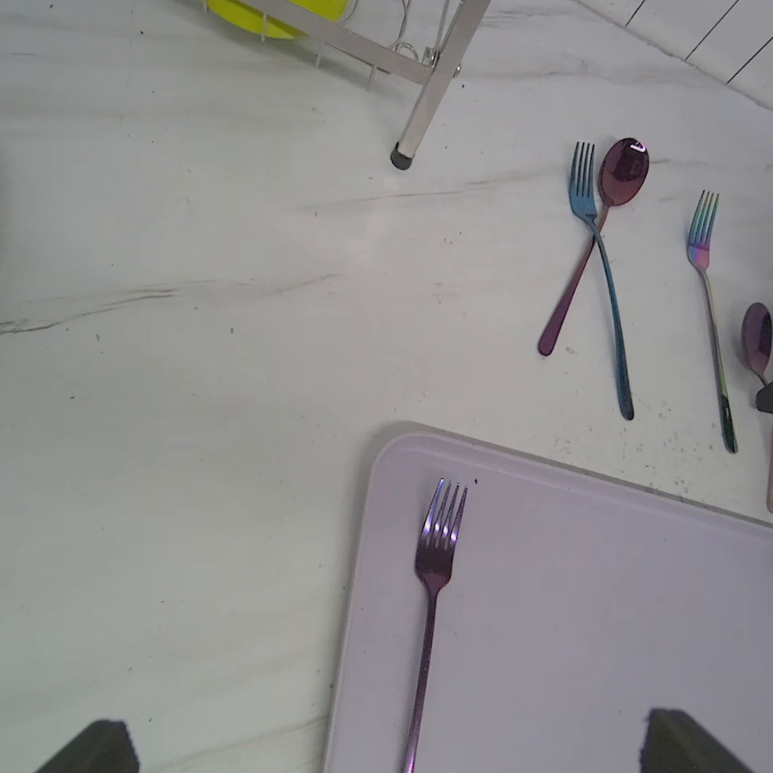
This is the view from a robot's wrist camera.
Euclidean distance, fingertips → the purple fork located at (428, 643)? 219 millimeters
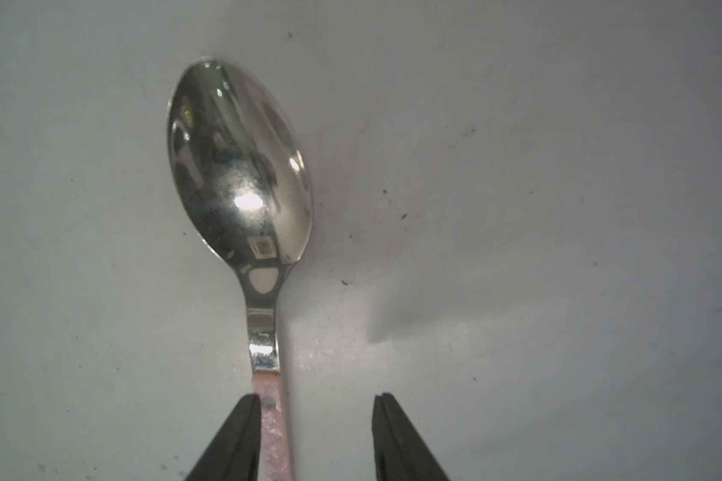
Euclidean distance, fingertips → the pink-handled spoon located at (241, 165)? 76 millimeters
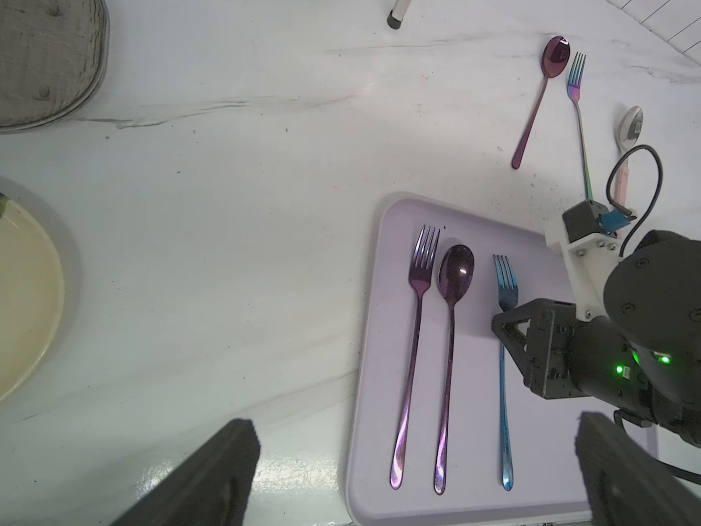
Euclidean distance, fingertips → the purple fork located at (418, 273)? 226 millimeters
